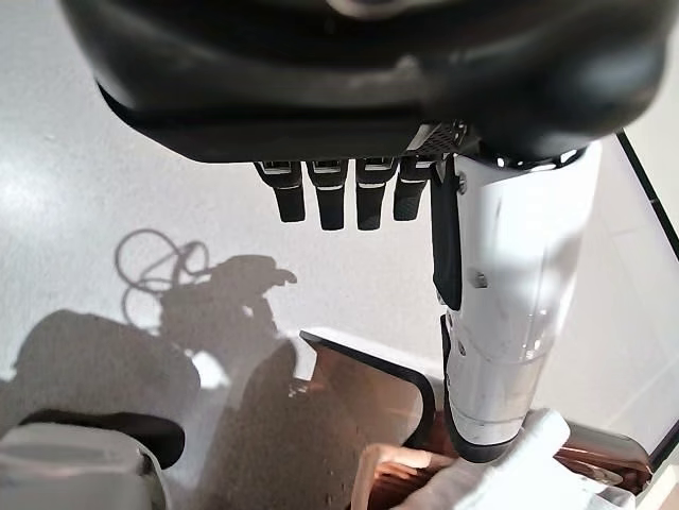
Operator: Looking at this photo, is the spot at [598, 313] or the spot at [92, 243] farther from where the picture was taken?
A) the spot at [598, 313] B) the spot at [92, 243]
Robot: A) the spot at [598, 313]
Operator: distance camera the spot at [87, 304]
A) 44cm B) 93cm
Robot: A) 44cm
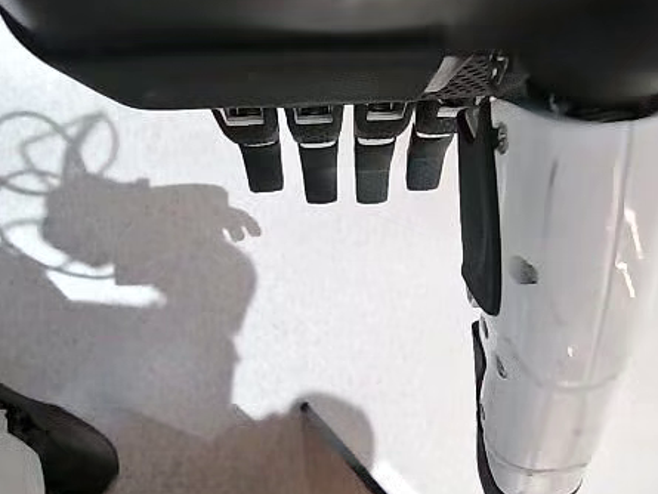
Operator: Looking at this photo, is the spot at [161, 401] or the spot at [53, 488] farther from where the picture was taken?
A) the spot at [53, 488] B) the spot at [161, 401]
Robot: B) the spot at [161, 401]
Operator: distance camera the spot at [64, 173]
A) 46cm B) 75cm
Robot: A) 46cm
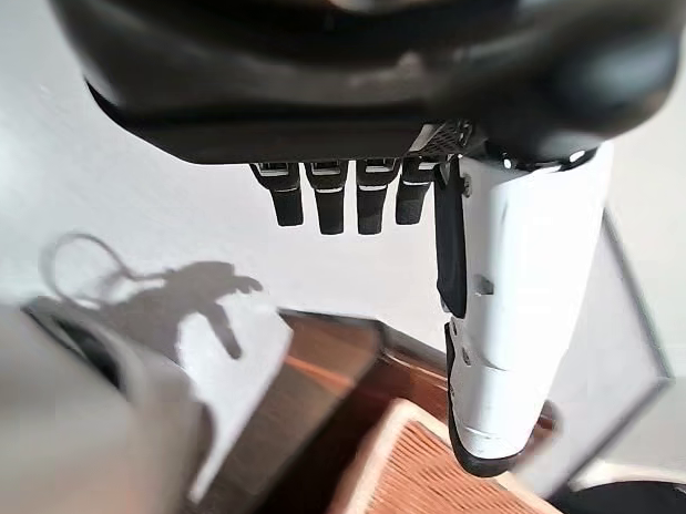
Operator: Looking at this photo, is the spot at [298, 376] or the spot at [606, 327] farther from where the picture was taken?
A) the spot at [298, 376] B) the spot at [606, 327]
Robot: B) the spot at [606, 327]
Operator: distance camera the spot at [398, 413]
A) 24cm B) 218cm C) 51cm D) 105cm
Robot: A) 24cm
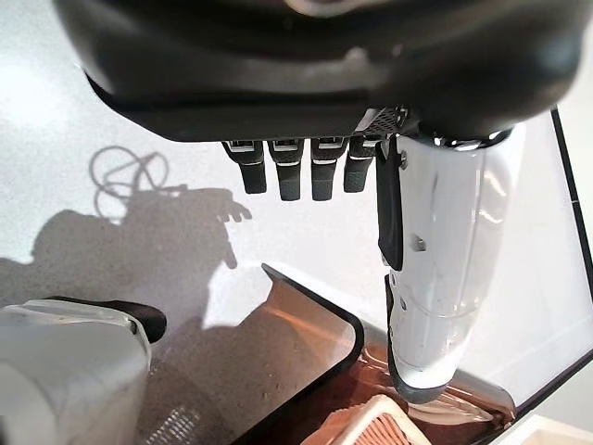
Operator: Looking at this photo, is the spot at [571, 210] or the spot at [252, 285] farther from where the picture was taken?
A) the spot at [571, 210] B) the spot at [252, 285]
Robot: A) the spot at [571, 210]
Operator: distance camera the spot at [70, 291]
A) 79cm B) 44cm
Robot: B) 44cm
